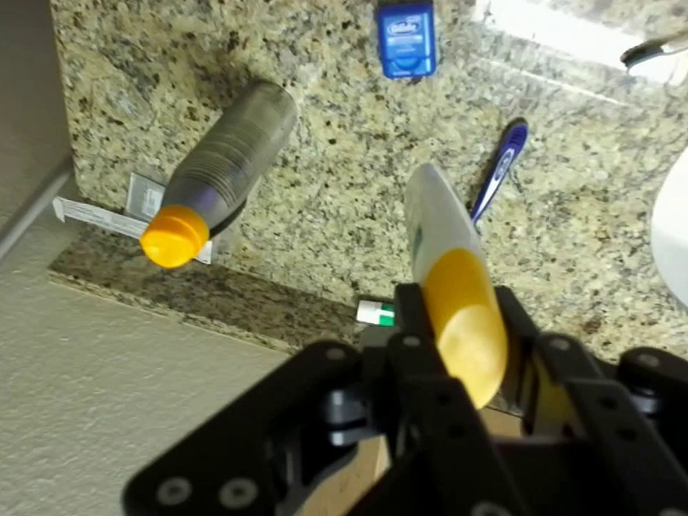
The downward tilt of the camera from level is 47°.
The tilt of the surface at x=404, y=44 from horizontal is 6°.
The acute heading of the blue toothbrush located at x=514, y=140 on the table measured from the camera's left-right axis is 78°.
